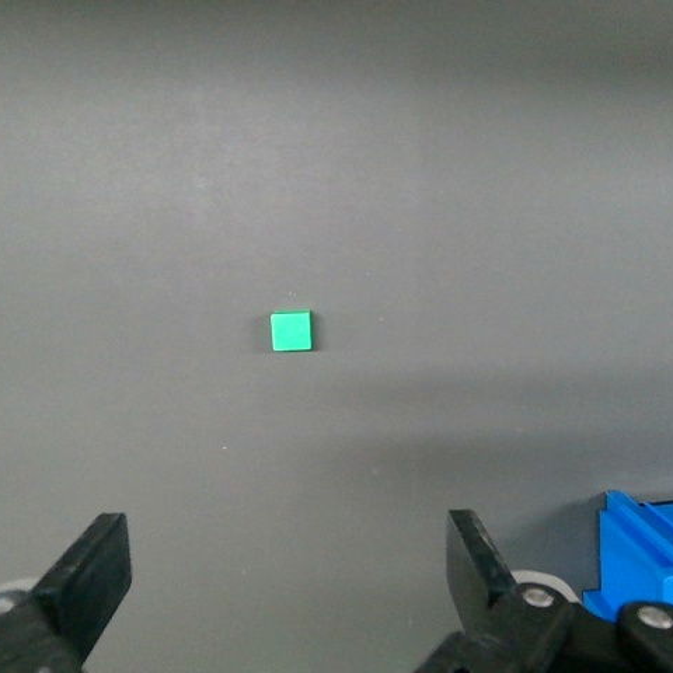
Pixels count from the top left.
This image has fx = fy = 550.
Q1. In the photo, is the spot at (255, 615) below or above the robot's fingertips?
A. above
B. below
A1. B

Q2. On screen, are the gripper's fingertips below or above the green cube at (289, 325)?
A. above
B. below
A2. B

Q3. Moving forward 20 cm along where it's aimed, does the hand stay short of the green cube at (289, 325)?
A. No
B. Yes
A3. B

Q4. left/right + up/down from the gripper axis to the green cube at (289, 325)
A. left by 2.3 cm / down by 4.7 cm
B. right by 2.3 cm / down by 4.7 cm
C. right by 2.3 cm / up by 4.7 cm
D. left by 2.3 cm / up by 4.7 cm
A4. D

